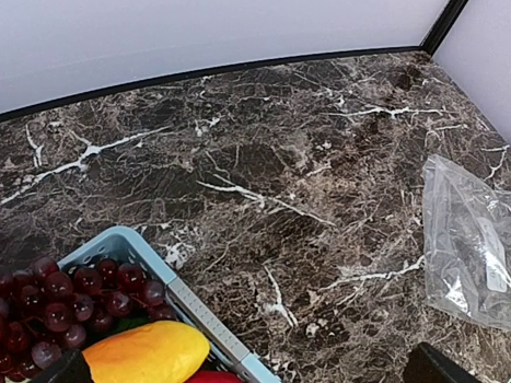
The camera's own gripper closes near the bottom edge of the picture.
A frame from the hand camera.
### In order to align with the grapes at (22, 316), should the arm translate left or right?
left

### In gripper-forward terms, how far away is the grapes at (22, 316) from the tips, in millimetres? A rough figure will do.
approx. 85 millimeters

